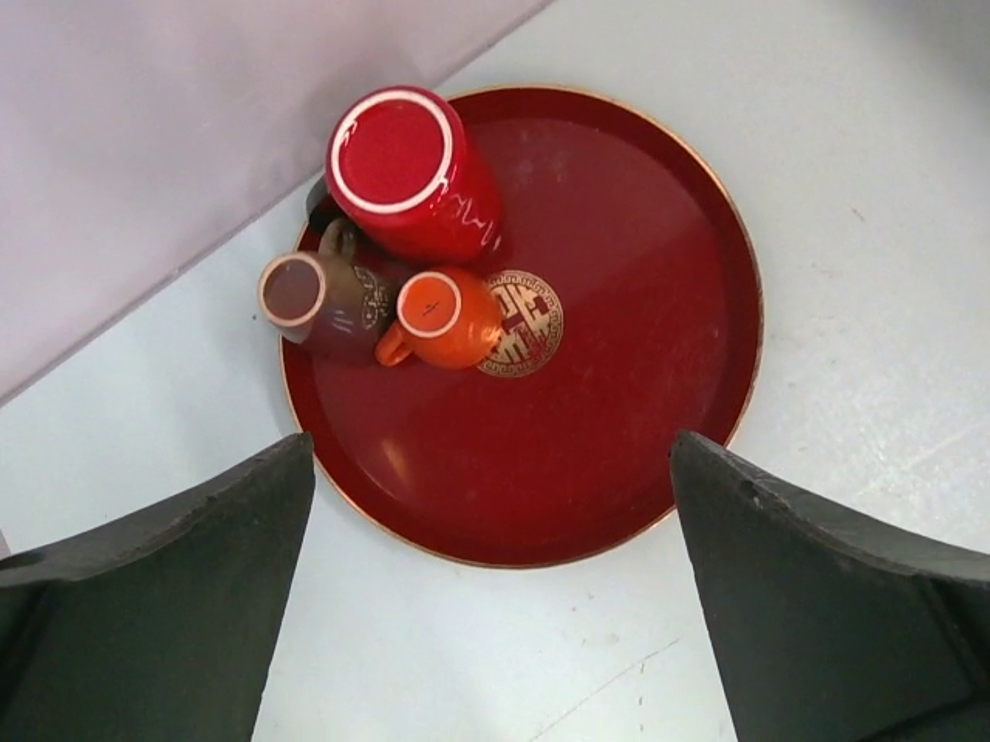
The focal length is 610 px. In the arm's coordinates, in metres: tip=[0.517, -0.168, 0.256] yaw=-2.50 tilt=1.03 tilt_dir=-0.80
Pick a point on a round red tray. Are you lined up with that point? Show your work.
Round red tray: at (523, 459)
Spot straight below the gripper: (576, 453)
Error right in the picture ≈ -0.033 m
Error up in the picture ≈ -0.004 m
Picture right, in the arm's axes = (cos(yaw), sin(yaw)) = (cos(-2.50), sin(-2.50)) = (-0.801, -0.598)
Picture up, in the arm's axes = (-sin(yaw), cos(yaw)) = (0.598, -0.801)
Move = error right × picture right + error up × picture up = -0.033 × (-0.801, -0.598) + (-0.004) × (0.598, -0.801) = (0.024, 0.023) m
New position = tip + move = (0.517, -0.168) + (0.024, 0.023) = (0.541, -0.145) m
Distance to move = √(0.024² + 0.023²) = 0.033 m
Lined up (within 0.02 m)? 0.033 ≥ 0.02, so no
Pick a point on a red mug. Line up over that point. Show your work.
Red mug: at (407, 173)
Spot straight below the gripper: (576, 453)
Error right in the picture ≈ -0.079 m
Error up in the picture ≈ 0.148 m
Picture right, in the arm's axes = (cos(yaw), sin(yaw)) = (cos(-2.50), sin(-2.50)) = (-0.801, -0.598)
Picture up, in the arm's axes = (-sin(yaw), cos(yaw)) = (0.598, -0.801)
Move = error right × picture right + error up × picture up = -0.079 × (-0.801, -0.598) + 0.148 × (0.598, -0.801) = (0.152, -0.071) m
New position = tip + move = (0.517, -0.168) + (0.152, -0.071) = (0.669, -0.239) m
Distance to move = √(0.152² + (-0.071)²) = 0.168 m
Already lined up (within 0.02 m)? 0.168 ≥ 0.02, so no
